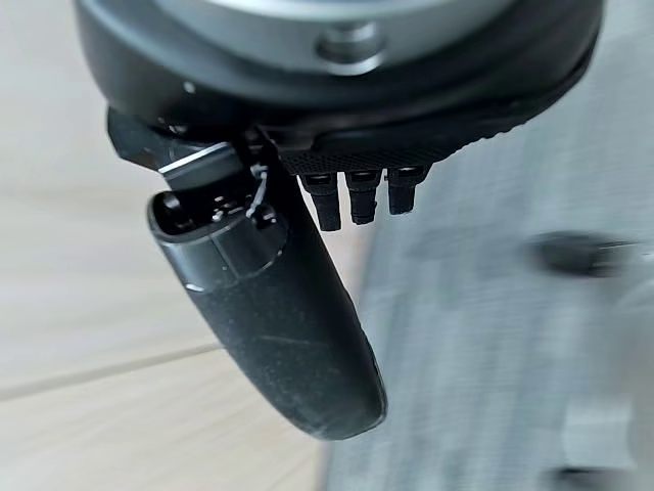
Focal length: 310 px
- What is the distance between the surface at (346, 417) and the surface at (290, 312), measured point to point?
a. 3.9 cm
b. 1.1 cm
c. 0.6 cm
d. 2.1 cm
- a.
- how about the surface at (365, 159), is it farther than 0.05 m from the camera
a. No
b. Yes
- b.
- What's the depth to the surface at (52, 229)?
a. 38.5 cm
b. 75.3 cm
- a.
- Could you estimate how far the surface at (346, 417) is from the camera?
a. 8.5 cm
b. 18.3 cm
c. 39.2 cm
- a.
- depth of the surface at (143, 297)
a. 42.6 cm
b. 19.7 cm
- a.
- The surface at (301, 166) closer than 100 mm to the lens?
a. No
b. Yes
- b.
